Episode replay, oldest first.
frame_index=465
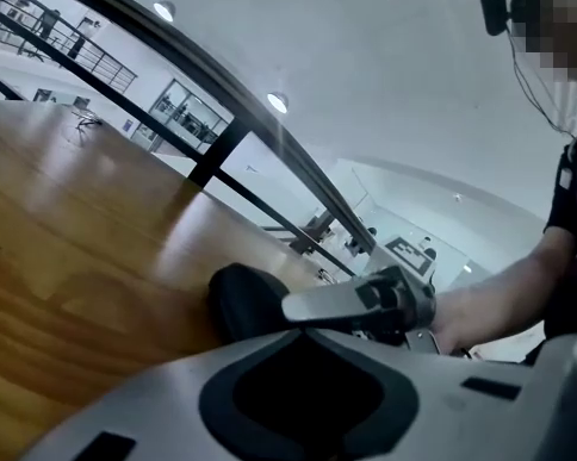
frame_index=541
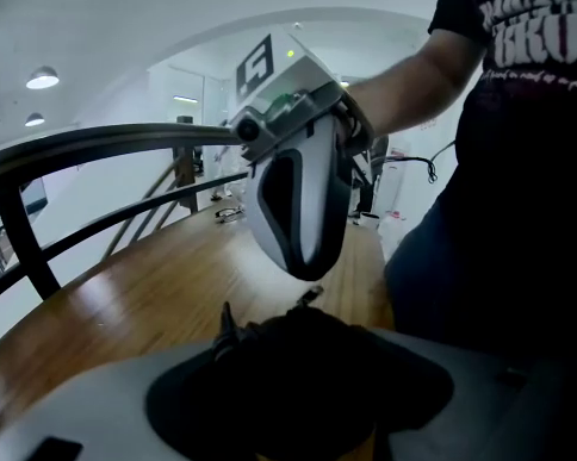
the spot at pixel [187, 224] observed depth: 0.492 m
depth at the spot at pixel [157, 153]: 1.786 m
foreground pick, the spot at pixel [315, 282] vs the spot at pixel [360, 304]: the spot at pixel [360, 304]
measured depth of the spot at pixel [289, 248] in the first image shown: 0.628 m
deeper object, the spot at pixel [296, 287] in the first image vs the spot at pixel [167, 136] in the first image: the spot at pixel [167, 136] in the first image
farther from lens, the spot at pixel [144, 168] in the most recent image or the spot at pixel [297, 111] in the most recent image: the spot at pixel [144, 168] in the most recent image
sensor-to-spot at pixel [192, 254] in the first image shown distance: 0.191 m
